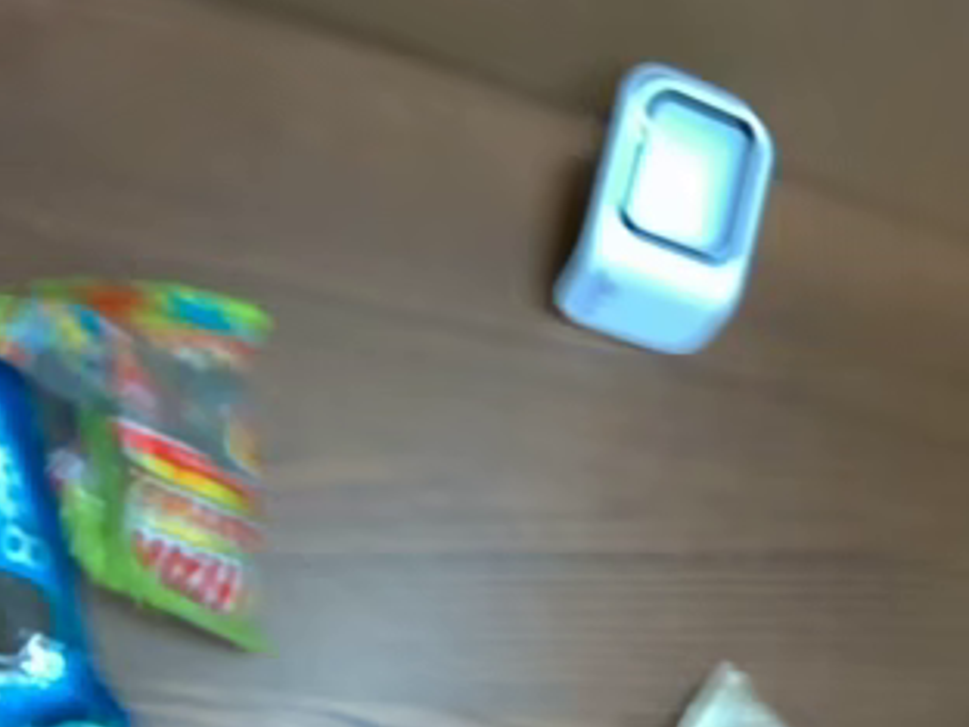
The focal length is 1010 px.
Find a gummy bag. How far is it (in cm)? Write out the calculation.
Position in the image: (138, 349)
Edge pixels: (102, 584), (111, 283)
Apparent span = sqrt((111 - 102)^2 + (584 - 283)^2) = 301 px
True span ≈ 12.9 cm
Depth = focal length * true span / apparent span = 1010 * 12.9 / 301 = 43.3 cm
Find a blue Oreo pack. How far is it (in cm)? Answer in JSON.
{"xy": [7, 594], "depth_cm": 39.3}
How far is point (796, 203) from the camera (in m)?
0.676
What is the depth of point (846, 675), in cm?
58.4
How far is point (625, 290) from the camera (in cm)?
54.7
